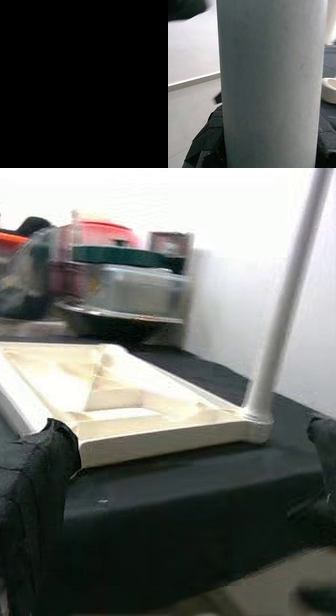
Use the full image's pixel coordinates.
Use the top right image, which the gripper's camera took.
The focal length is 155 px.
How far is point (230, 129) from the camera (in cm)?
5.9
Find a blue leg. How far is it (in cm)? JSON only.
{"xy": [272, 91], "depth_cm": 5.2}
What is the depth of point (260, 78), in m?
0.05
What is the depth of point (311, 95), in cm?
5.5
